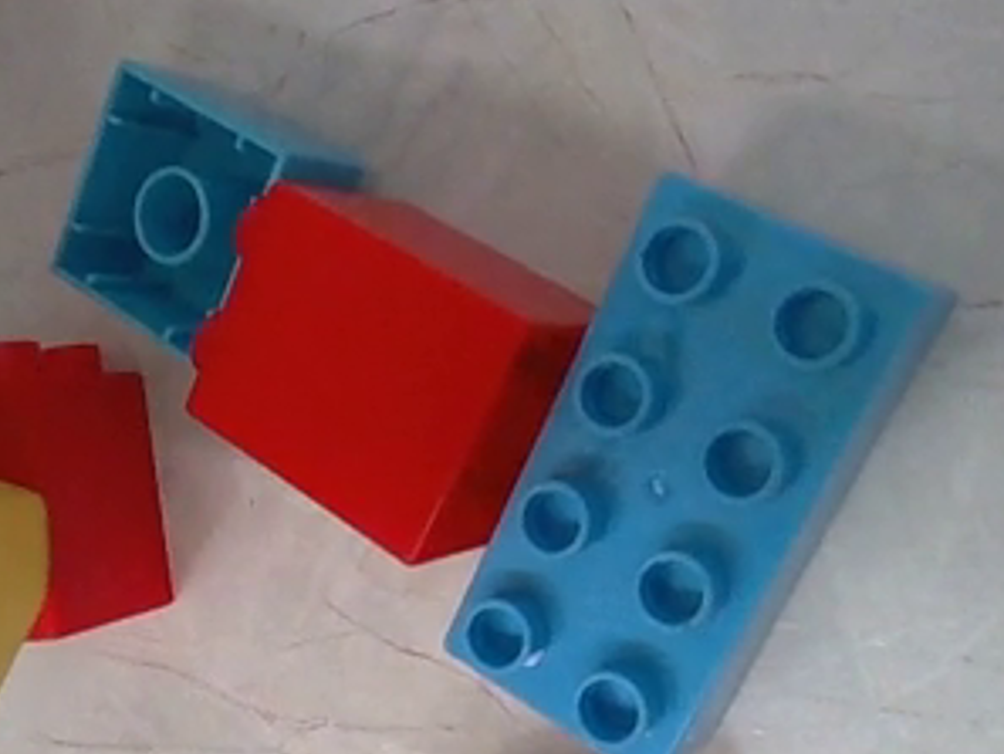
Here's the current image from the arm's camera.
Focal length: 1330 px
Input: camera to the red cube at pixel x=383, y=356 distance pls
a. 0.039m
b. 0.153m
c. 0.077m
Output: b.
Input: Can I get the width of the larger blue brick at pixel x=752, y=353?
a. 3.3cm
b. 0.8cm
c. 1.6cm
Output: a.
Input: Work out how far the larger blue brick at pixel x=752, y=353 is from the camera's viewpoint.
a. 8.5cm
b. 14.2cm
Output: b.
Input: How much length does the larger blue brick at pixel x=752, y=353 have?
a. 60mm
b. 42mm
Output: a.
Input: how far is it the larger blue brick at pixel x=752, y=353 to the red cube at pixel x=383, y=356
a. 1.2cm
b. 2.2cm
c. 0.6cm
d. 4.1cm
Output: d.
